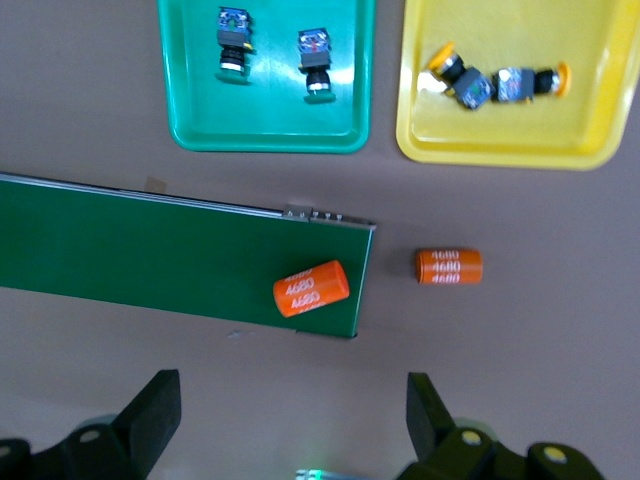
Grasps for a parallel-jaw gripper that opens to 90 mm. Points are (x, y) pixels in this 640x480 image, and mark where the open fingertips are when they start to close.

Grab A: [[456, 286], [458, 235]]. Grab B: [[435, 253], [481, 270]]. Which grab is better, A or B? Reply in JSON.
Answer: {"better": "A", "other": "finger_hits_object"}

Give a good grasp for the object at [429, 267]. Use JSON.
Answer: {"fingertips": [[440, 232], [450, 290]]}

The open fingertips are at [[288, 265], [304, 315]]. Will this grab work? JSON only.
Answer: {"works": true}

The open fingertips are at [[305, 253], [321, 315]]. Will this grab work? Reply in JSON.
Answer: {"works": true}

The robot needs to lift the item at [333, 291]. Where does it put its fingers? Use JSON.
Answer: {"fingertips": [[303, 262], [320, 308]]}

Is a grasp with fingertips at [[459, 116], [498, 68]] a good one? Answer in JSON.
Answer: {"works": false, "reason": "blocked"}

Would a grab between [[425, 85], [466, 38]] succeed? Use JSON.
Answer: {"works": true}

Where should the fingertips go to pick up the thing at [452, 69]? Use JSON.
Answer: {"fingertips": [[440, 95], [476, 61]]}

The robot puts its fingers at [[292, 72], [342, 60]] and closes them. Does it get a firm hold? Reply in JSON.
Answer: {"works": true}

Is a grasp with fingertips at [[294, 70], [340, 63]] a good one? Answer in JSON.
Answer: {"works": true}

